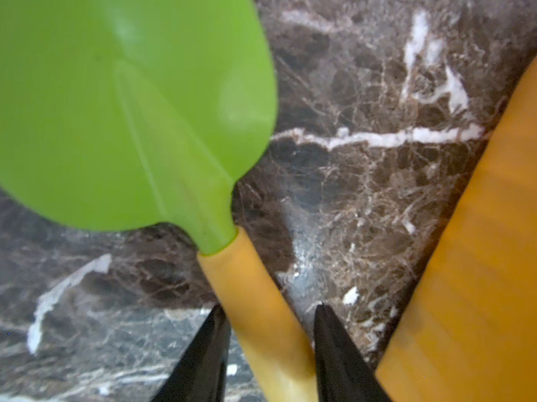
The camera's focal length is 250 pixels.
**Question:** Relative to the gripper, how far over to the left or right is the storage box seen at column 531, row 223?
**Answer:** Right: 8.8 cm.

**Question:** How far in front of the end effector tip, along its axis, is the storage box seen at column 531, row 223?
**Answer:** 0.7 cm.

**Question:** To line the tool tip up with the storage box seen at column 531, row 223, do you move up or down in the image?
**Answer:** Up.

